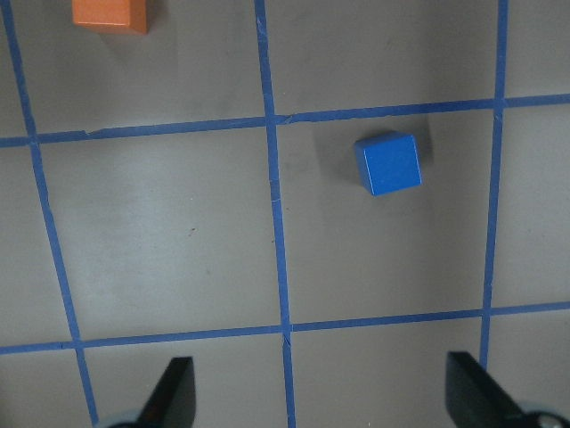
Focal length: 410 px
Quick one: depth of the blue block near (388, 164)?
0.391 m
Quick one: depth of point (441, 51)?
0.414 m
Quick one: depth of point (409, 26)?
0.408 m
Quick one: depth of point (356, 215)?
0.456 m
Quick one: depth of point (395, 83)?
0.421 m
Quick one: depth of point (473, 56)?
0.416 m
